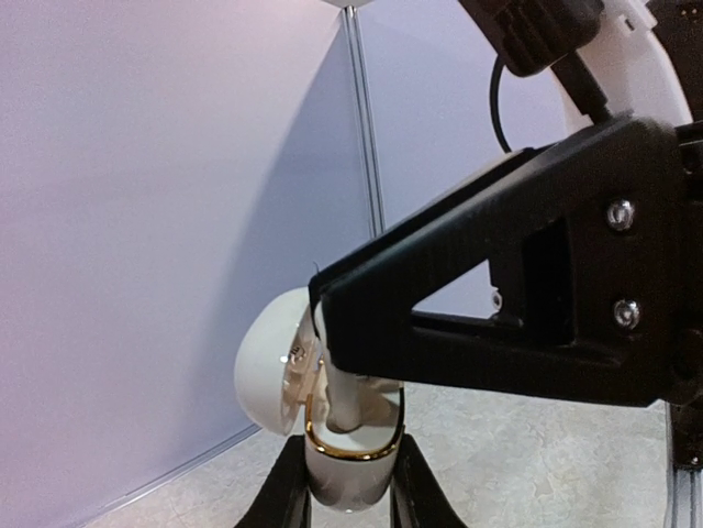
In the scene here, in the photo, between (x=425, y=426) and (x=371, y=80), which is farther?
(x=371, y=80)

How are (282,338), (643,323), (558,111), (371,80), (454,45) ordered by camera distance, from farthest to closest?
(371,80), (454,45), (558,111), (282,338), (643,323)

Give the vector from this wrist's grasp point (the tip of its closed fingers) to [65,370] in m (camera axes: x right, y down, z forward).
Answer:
(-0.425, 0.115, 0.340)

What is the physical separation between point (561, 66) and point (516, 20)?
1.8 centimetres

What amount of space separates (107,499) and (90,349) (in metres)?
0.275

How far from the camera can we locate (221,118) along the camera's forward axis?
2.076ft

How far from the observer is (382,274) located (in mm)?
63

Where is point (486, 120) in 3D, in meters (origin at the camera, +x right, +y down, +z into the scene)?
(0.303, -0.303, 0.746)

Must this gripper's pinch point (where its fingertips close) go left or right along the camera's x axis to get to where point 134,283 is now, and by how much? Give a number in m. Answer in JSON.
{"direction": "left", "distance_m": 0.339}

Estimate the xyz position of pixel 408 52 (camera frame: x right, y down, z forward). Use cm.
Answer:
(14.8, -50.8, 82.0)

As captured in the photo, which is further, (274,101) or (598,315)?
(274,101)

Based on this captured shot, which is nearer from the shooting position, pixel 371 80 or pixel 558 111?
pixel 558 111

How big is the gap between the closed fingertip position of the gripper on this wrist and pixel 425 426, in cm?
60.9

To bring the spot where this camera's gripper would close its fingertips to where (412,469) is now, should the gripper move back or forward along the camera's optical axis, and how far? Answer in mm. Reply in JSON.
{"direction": "back", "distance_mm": 18}

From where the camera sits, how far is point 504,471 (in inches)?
18.61

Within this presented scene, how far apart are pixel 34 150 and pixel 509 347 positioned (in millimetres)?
606

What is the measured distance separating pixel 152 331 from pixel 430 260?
1.983 ft

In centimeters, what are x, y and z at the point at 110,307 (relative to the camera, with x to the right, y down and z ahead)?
(-36.8, 7.6, 49.5)

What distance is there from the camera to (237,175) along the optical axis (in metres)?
0.671

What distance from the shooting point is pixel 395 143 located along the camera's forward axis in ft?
2.991

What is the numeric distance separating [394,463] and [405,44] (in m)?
0.946

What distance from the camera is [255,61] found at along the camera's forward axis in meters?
0.679

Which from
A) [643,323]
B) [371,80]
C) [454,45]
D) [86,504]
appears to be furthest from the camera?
[371,80]

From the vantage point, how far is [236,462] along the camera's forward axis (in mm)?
574

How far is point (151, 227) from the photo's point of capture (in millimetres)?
546

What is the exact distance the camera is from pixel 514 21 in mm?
83

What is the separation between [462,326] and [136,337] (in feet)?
1.960
